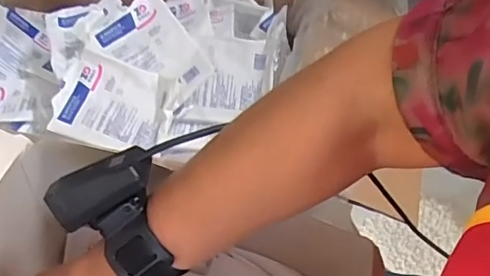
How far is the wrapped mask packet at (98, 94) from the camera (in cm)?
68.9
